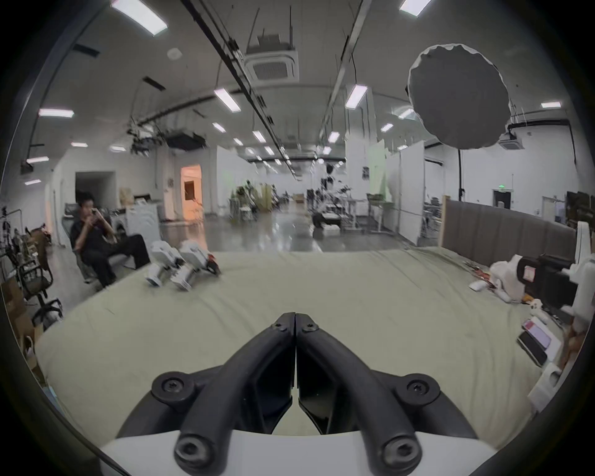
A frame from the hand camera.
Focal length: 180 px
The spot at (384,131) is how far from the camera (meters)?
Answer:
5.64 metres
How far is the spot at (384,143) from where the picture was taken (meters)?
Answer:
3.15 metres
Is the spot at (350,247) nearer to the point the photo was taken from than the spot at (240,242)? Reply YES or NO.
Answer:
YES
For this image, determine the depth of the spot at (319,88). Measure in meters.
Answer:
4.63 metres
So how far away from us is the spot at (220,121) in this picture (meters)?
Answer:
5.74 metres
